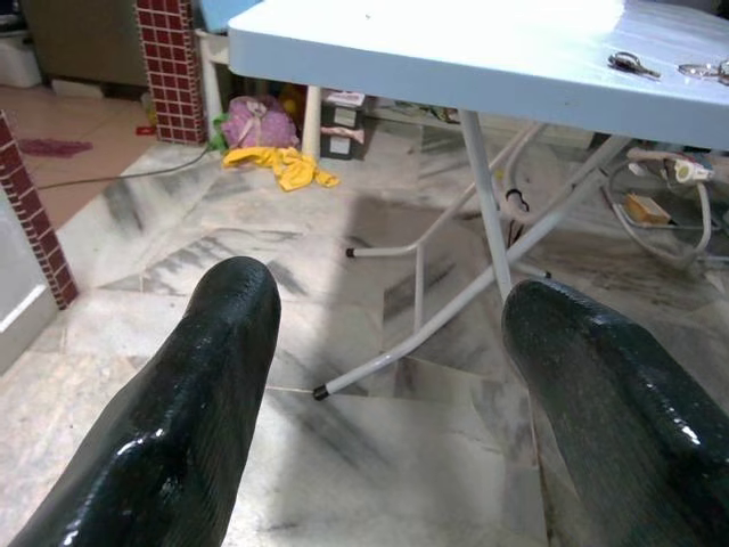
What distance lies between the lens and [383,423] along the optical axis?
3.069 ft

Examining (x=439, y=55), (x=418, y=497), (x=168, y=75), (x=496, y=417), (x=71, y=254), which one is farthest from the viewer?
(x=168, y=75)

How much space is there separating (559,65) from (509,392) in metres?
0.77

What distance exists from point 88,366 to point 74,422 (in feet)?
0.42

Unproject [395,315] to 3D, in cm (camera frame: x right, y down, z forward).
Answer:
(6.8, 10.3, 115.6)

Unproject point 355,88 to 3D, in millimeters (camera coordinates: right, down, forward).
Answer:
(-11, -169, 418)

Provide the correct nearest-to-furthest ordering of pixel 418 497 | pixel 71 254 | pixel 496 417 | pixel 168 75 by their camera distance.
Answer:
pixel 418 497
pixel 496 417
pixel 71 254
pixel 168 75

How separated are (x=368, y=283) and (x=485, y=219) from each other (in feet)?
1.84

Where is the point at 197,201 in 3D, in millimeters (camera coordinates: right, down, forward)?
(-532, -227, 1435)

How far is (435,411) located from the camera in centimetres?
96.6

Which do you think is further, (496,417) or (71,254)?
(71,254)

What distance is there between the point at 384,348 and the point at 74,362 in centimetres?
65.9

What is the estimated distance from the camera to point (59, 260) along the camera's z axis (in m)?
1.01

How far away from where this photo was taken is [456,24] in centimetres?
51.1

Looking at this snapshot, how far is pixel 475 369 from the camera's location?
1.06 m

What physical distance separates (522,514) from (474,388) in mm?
264

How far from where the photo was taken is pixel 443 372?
3.421 feet

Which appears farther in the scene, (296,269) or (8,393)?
(296,269)

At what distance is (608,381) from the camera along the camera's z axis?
6.8 cm

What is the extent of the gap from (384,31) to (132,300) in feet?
3.02

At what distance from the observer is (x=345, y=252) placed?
1322 mm

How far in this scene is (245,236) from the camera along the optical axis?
52.32 inches
